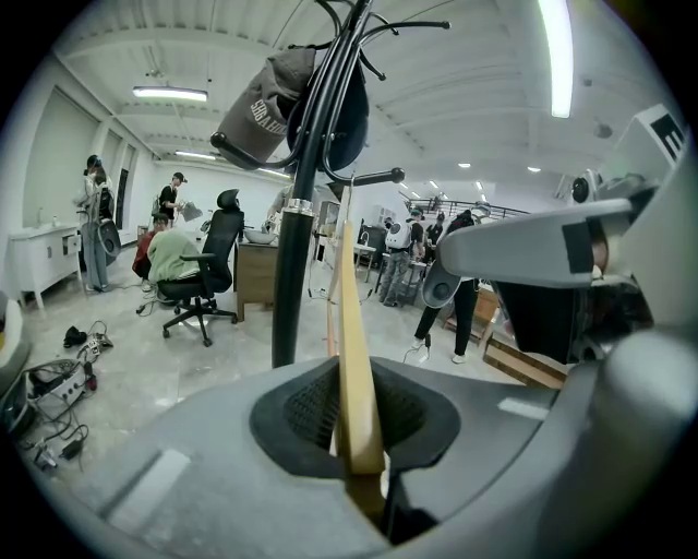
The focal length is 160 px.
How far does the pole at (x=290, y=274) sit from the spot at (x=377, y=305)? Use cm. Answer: 248.9
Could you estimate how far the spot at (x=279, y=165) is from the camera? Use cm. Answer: 20.1
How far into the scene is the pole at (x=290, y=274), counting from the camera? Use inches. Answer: 10.0
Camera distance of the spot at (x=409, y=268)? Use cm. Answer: 273.8
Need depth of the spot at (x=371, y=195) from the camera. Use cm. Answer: 390.1
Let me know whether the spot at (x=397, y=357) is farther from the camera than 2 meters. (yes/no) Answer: No
